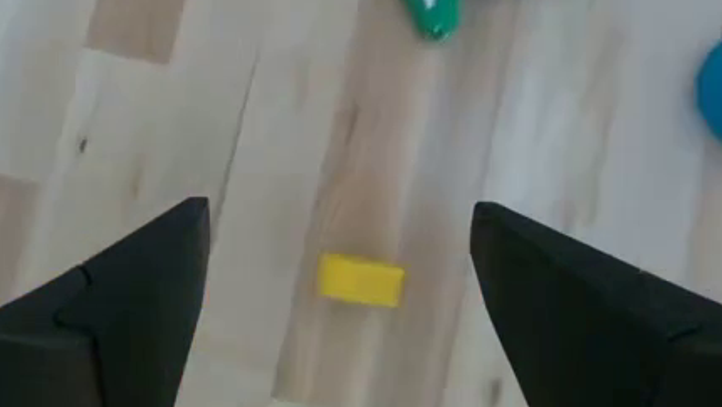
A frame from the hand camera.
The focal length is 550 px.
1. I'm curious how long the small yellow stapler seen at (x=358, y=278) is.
4.0cm
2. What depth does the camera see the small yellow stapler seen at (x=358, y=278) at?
24.5cm
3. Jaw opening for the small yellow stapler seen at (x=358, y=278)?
1.8cm
